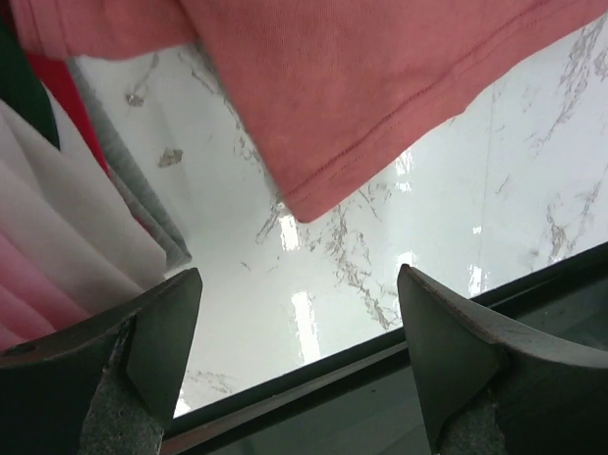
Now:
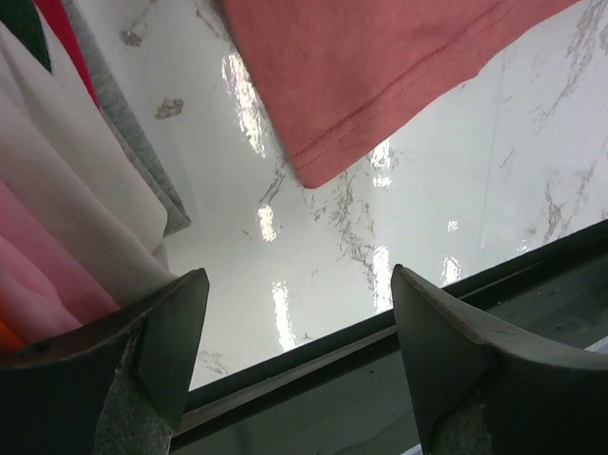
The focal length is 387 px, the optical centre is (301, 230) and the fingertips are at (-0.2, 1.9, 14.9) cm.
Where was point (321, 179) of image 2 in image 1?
[315, 213]
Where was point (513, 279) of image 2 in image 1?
[517, 300]
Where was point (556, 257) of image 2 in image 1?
[563, 276]
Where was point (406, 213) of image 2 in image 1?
[401, 240]
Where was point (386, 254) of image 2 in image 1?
[382, 279]
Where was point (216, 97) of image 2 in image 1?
[212, 145]
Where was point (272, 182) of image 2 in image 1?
[268, 218]
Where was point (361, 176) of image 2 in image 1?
[355, 209]
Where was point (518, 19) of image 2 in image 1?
[504, 56]
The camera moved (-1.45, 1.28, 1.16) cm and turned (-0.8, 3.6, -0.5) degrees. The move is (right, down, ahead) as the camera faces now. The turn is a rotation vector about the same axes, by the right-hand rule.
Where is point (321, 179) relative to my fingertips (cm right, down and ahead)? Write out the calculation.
Same point in image 1: (315, 213)
Lens distortion: small
With the camera's turn undone = (315, 213) rotated by (0.8, -3.6, 0.5) degrees = (291, 208)
Shift in x = 291 - 321 = -30 px
Pixels from centre = 291 - 301 = -10 px
Depth = (focal length × move right - pixels from centre × move ahead) / shift = (387 × (-1.45) - (-10) × 1.16) / (-30) = (-561.15 - (-11.6)) / (-30) = -549.55 / (-30) = 18.3 cm
Right of the camera = (x - centre x) × depth / focal length = (321 - 301) × 18.3 / 387 = 0.9 cm
Down from the camera = (y - centre y) × depth / focal length = (179 - 230) × 18.3 / 387 = -2.4 cm
Offset = (right, down, depth) - fingertips = (0.9, -2.4, 18.3) - (-0.2, 1.9, 14.9) = (1.1, -4.3, 3.4) cm
Is that point where the fingertips would close? no
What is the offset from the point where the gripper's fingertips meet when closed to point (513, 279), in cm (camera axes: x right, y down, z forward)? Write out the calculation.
Same point in image 1: (517, 300)
Lens distortion: small
With the camera's turn undone = (517, 300) rotated by (0.8, -3.6, 0.5) degrees = (485, 294)
Shift in x = 485 - 513 = -28 px
Pixels from centre = 485 - 301 = 184 px
Depth = (focal length × move right - pixels from centre × move ahead) / shift = (387 × (-1.45) - 184 × 1.16) / (-28) = (-561.15 - 213.44) / (-28) = -774.59 / (-28) = 27.7 cm
Right of the camera ≈ 15.4 cm
Down from the camera ≈ 3.6 cm
Offset = (right, down, depth) - fingertips = (15.4, 3.6, 27.7) - (-0.2, 1.9, 14.9) = (15.6, 1.7, 12.8) cm
Is that point where the fingertips would close? no
